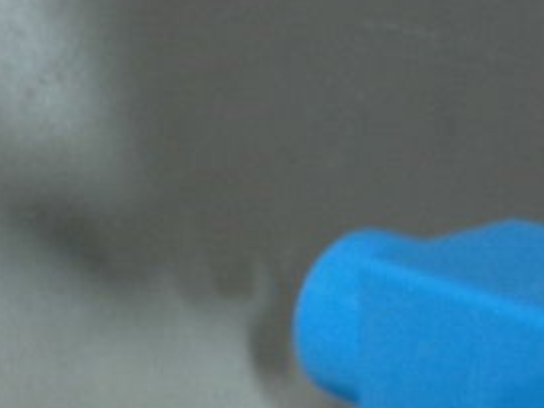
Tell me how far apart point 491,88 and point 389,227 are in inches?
1.43

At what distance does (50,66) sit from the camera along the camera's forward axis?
18.4 centimetres

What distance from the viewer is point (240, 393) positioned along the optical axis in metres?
0.210

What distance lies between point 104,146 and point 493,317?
104 mm

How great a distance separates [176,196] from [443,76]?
61 millimetres

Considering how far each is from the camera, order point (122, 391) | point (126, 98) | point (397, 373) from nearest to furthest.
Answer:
point (397, 373), point (126, 98), point (122, 391)

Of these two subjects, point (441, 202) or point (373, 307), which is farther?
point (441, 202)

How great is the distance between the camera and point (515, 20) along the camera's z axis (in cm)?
18.7

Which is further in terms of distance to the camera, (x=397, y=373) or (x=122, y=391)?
(x=122, y=391)

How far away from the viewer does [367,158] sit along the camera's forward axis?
195 mm

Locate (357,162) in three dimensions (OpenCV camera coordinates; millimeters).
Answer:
(18, -9, 195)

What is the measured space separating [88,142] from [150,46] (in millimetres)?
23

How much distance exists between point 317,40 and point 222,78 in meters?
0.021

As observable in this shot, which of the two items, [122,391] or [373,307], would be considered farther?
[122,391]

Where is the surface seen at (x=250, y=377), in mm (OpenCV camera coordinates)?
(-5, 38, 209)

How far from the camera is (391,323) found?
0.121m

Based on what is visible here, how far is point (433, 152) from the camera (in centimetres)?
19.5

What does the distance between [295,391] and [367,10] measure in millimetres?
86

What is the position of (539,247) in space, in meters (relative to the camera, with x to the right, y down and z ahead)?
(0.037, 0.006, 0.128)

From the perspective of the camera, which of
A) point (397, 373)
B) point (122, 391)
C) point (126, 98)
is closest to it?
point (397, 373)

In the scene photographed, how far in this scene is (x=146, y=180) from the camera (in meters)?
0.193

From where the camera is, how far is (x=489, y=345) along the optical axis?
0.110 m

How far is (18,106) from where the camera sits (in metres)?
0.187
